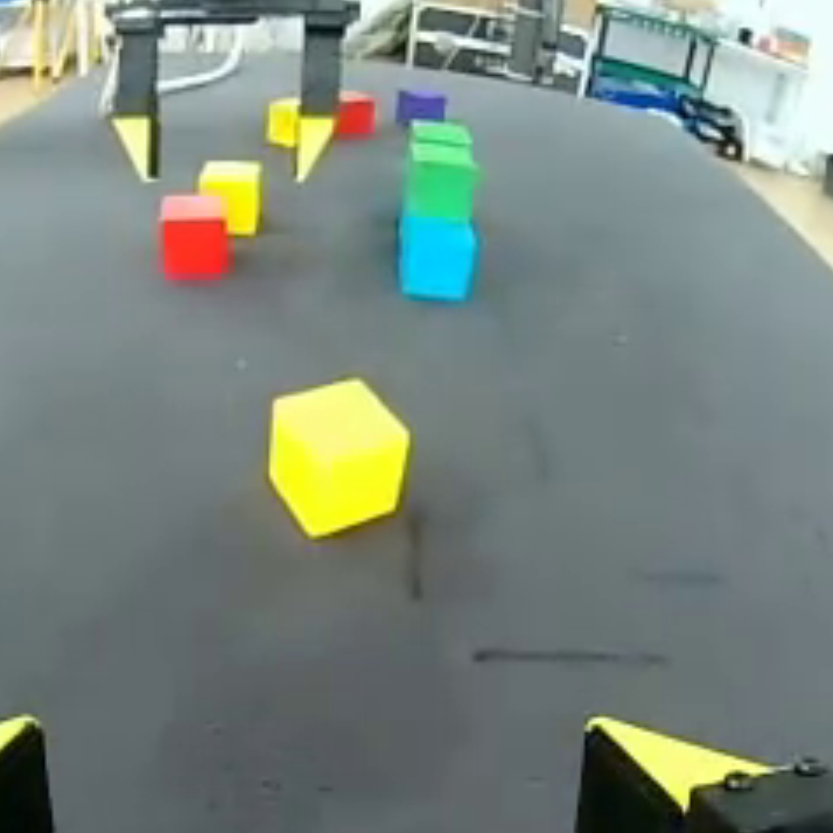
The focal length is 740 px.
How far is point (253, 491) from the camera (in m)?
0.228
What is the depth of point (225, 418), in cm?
25.4
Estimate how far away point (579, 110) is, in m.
0.715
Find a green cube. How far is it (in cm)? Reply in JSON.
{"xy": [439, 180], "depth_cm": 31.7}
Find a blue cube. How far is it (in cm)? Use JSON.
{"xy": [439, 253], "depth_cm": 32.2}
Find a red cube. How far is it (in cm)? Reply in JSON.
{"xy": [197, 250], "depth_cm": 32.5}
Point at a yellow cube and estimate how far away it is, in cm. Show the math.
Location: (337, 442)
Edge pixels: (269, 475), (408, 438)
Apparent span = sqrt((408 - 269)^2 + (475 - 438)^2) = 144 px
Real span ≈ 4.3 cm
Distance from the camera = focal length * real span / apparent span = 740 * 4.3 / 144 = 22.1 cm
